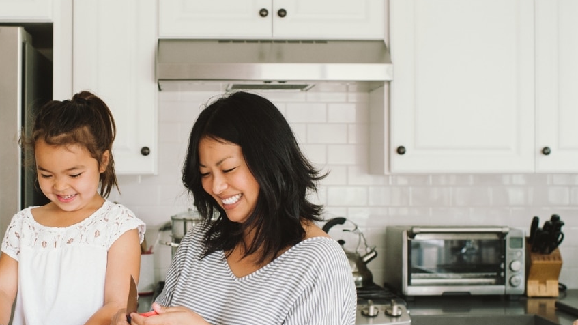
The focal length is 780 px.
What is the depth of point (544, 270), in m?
2.99
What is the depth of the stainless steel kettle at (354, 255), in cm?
300.0
